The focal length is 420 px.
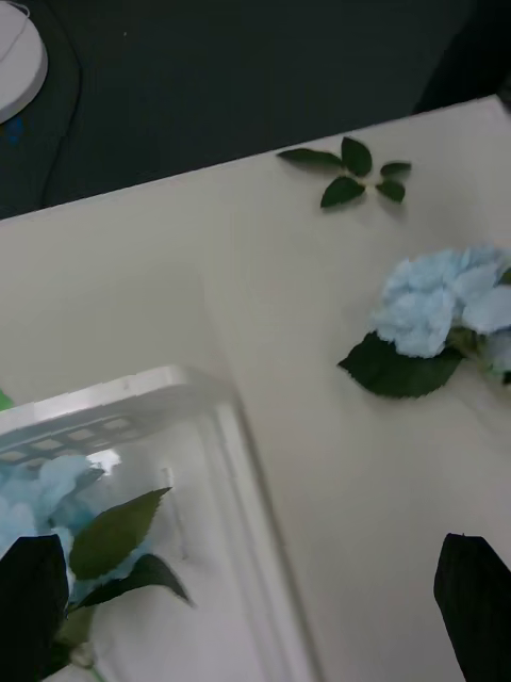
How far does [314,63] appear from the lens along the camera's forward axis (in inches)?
58.89

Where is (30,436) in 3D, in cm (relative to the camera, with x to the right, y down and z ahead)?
(-14.6, 6.2, 27.1)

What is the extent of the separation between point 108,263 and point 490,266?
349 millimetres

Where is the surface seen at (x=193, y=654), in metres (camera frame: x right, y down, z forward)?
(-0.047, 0.246, 0.324)

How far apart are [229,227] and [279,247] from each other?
5.7cm

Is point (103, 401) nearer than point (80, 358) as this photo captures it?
Yes

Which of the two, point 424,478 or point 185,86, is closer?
point 424,478

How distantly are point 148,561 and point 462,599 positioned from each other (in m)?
0.270

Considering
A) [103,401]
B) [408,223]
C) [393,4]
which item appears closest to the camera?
[103,401]

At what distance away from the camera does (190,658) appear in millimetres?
323

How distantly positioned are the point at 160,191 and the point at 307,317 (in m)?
0.209

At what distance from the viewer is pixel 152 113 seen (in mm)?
1388

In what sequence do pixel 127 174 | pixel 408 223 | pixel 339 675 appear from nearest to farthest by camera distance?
pixel 339 675
pixel 408 223
pixel 127 174

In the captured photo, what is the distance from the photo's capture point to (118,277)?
0.418 metres

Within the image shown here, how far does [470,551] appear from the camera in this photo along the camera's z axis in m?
0.090

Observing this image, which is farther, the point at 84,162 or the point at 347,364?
the point at 84,162

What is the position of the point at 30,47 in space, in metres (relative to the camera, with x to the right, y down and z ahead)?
(-0.736, -0.971, 1.363)

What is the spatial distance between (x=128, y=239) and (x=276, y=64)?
1.395 metres

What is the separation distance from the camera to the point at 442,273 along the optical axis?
1.121 feet

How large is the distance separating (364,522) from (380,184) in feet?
1.138

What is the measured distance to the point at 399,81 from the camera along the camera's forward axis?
4.900 ft

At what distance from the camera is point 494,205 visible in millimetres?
469

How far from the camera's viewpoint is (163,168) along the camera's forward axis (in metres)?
1.333
